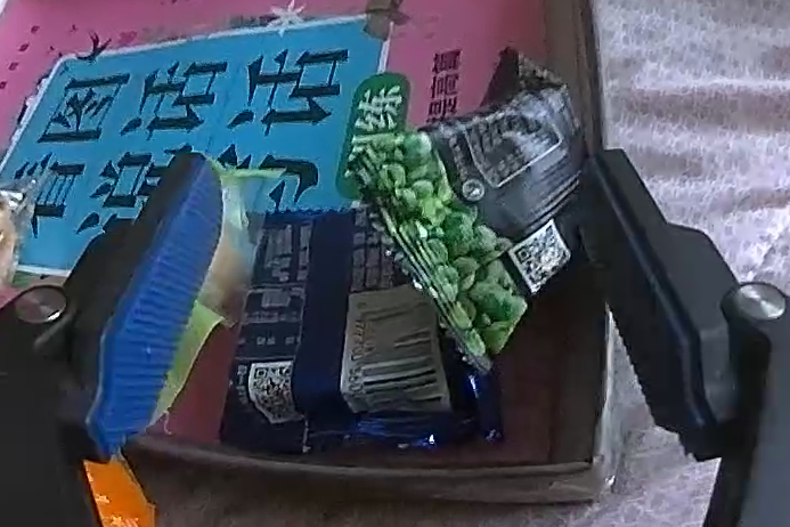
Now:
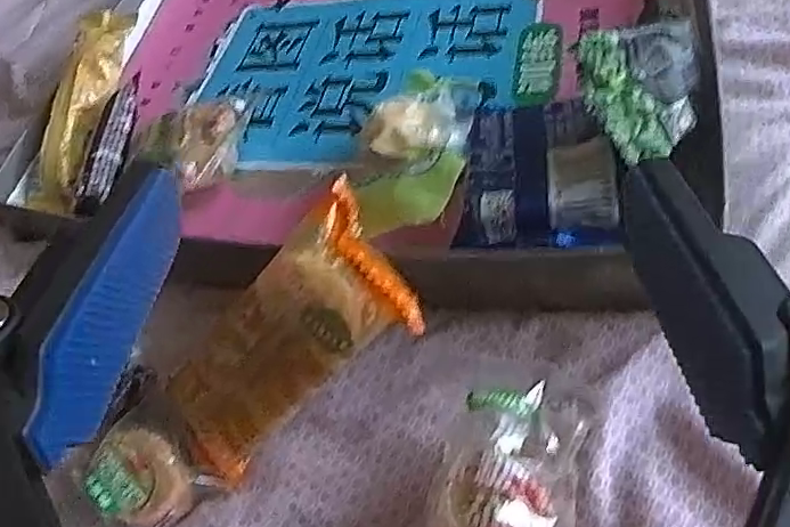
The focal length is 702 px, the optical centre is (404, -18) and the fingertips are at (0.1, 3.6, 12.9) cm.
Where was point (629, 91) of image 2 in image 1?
[456, 220]
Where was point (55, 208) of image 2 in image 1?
out of view
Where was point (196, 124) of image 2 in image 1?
out of view
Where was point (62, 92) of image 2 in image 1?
out of view
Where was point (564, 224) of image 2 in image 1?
[370, 409]
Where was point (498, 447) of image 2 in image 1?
out of view
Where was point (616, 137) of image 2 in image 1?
[435, 291]
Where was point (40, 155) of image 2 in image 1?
out of view
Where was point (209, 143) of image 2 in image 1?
out of view
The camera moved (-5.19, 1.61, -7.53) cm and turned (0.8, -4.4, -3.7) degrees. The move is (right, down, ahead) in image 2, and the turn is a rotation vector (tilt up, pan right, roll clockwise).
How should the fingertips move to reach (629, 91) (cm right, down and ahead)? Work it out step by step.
Same point in image 1: (456, 220)
Lens distortion: small
Without the rotation = (456, 220) rotated by (-0.8, 4.4, 3.7) degrees = (495, 238)
Disparity in y = 238 - 91 = 147 px
Pixels from centre = 238 - (-18) = 256 px
Depth = (focal length × move down - pixels from centre × move ahead) / disparity = (702 × 1.61 - 256 × (-7.53)) / 147 = (1130.22 - (-1927.68)) / 147 = 3057.9 / 147 = 20.8 cm
Right of the camera ≈ 7.0 cm
Down from the camera ≈ 3.4 cm
Offset = (right, down, depth) - fingertips = (7.0, 3.4, 20.8) - (0.1, 3.6, 12.9) = (6.9, -0.2, 7.9) cm
Would the fingertips close on that exact spot? no
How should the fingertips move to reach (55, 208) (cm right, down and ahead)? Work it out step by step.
Same point in image 1: out of view, so can't triangulate
Estimated depth ≈ 27.3 cm
Right of the camera ≈ -15.6 cm
Down from the camera ≈ 10.0 cm
Offset = (right, down, depth) - fingertips = (-15.6, 10.0, 27.3) - (0.1, 3.6, 12.9) = (-15.7, 6.4, 14.4) cm
Would the fingertips close on that exact spot? no
